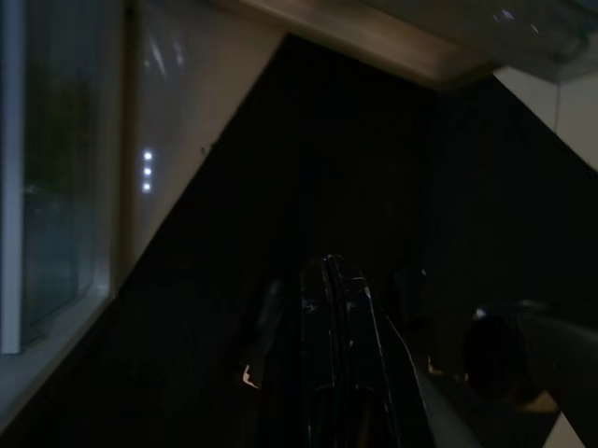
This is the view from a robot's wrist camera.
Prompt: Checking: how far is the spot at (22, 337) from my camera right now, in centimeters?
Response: Approx. 31.1 cm.

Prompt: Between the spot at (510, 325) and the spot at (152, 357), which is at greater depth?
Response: The spot at (152, 357).

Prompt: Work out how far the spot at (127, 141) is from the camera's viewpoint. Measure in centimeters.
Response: Approx. 56.8 cm.

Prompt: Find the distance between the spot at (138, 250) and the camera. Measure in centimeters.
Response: Approx. 57.8 cm.

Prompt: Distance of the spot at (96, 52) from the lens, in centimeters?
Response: Approx. 45.1 cm.

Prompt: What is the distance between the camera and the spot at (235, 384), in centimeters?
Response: Approx. 63.4 cm.

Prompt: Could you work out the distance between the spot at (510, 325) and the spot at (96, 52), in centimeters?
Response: Approx. 53.7 cm.

